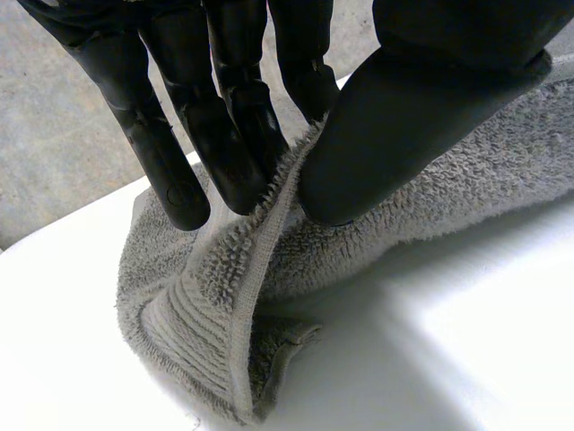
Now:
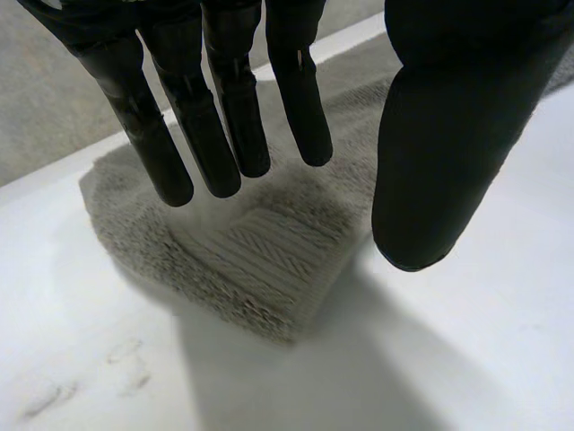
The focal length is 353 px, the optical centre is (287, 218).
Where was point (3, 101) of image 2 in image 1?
[58, 141]
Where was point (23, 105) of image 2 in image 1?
[76, 143]
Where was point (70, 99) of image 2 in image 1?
[119, 135]
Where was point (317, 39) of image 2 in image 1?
hidden
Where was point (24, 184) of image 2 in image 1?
[74, 220]
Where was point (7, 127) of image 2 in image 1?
[61, 164]
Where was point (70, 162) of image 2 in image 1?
[117, 197]
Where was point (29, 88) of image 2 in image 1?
[82, 127]
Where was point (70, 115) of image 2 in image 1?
[119, 151]
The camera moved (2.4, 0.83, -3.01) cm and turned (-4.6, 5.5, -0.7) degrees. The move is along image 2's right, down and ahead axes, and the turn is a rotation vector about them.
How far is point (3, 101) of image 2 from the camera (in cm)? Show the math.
Same point in image 1: (58, 141)
Lens distortion: small
Corrected for the turn = (58, 141) rotated by (4.6, -5.5, 0.7) degrees = (2, 101)
Shift in x = 2 - 3 = -1 px, too small to triangulate
Depth by eye ~ 56.1 cm
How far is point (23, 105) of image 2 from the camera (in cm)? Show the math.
Same point in image 1: (76, 143)
Lens distortion: small
Corrected for the turn = (76, 143) rotated by (4.6, -5.5, 0.7) degrees = (23, 104)
Shift in y = 104 - 105 = -1 px, too small to triangulate
Depth by eye ~ 57.3 cm
